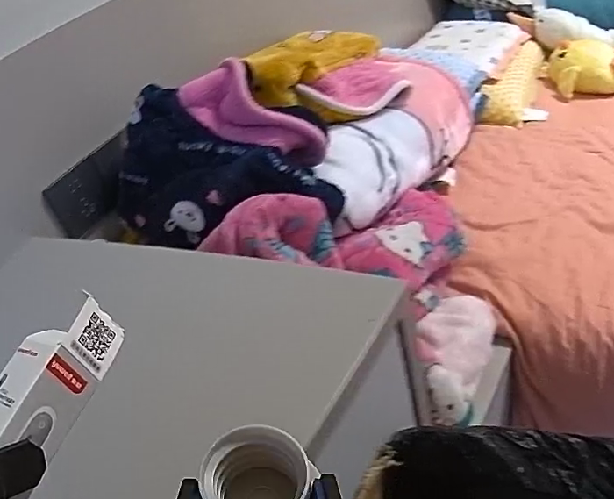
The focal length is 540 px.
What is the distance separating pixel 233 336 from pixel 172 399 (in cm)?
6.0

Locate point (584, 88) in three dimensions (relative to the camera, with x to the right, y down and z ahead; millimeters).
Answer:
(660, -416, 1136)

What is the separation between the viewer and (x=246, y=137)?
598mm

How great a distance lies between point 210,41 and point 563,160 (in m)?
0.67

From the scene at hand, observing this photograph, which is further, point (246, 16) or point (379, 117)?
point (246, 16)

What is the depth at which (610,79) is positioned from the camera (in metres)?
1.10

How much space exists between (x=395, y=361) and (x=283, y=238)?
224 millimetres

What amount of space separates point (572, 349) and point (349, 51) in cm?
57.9

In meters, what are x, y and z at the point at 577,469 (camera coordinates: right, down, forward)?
(0.190, 0.140, 0.315)

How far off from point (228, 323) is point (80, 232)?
1.328 ft

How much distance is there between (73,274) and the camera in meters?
0.50

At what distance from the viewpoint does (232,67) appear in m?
0.60

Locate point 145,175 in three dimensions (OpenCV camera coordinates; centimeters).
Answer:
(-19.5, -9.5, 64.1)

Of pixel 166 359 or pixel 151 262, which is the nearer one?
pixel 166 359

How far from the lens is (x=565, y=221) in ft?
2.62

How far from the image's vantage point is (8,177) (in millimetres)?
591

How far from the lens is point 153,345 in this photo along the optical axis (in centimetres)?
37.1

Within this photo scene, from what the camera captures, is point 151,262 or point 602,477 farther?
point 151,262

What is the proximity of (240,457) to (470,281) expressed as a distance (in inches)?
26.40

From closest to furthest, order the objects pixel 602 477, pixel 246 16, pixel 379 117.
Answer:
pixel 602 477 < pixel 379 117 < pixel 246 16

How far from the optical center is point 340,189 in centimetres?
61.9

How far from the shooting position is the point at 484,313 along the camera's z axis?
69.0 cm

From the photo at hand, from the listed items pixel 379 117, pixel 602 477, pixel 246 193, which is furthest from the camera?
pixel 379 117
